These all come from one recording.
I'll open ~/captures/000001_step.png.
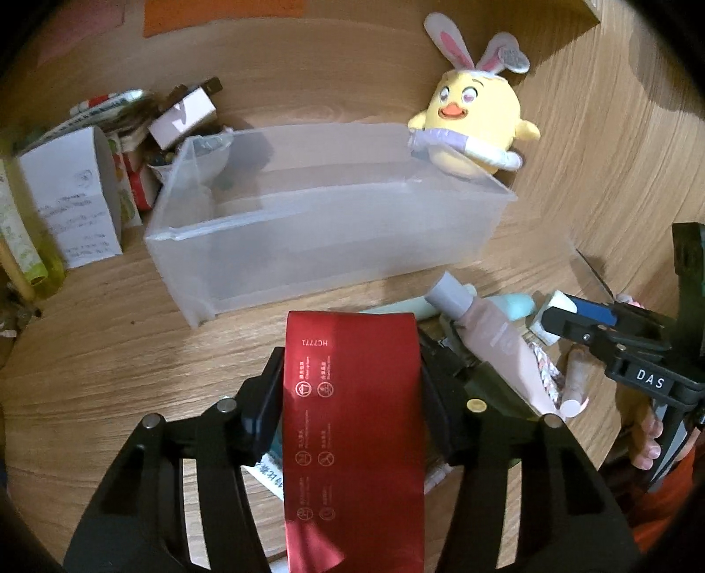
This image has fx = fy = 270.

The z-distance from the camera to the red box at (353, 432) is 9.0cm.
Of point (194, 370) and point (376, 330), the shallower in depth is point (376, 330).
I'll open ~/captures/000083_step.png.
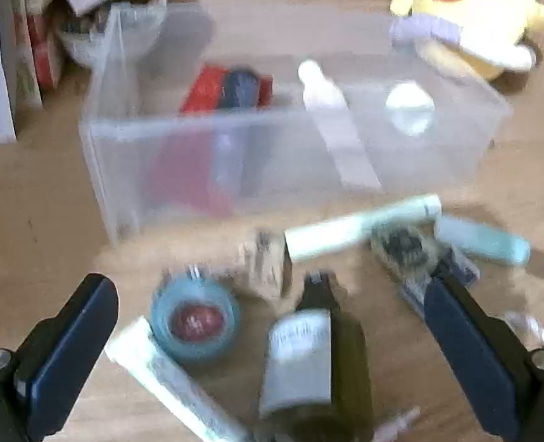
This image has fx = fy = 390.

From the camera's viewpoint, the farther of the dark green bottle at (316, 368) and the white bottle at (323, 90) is the white bottle.
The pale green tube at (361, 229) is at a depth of 22.0cm.
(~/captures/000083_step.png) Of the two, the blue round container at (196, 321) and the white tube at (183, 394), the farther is the blue round container.
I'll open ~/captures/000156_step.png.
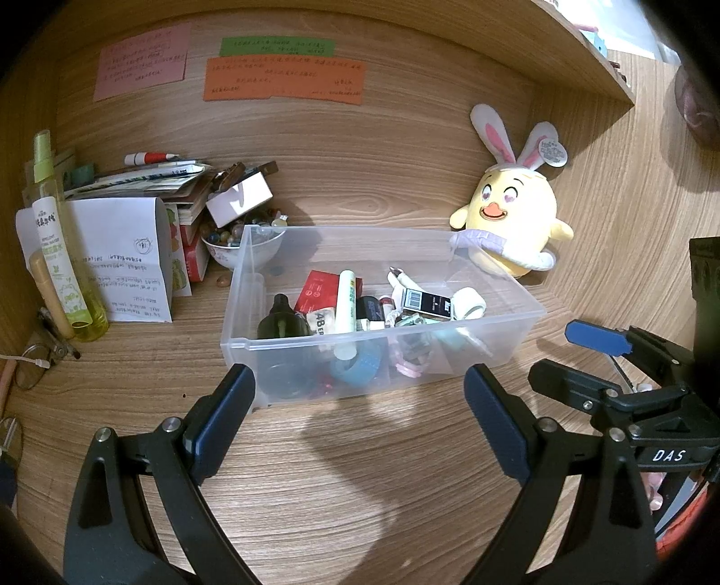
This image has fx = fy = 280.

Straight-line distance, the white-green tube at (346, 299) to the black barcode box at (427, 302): 8.2cm.
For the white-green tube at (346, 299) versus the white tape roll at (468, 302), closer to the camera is the white-green tube.
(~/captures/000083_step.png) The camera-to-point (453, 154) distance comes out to 23.9cm.
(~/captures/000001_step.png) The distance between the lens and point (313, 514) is 7.2cm.
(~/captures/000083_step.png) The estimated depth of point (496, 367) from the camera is 6.8cm.
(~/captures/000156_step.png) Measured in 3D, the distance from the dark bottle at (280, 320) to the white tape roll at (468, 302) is 18.9cm.
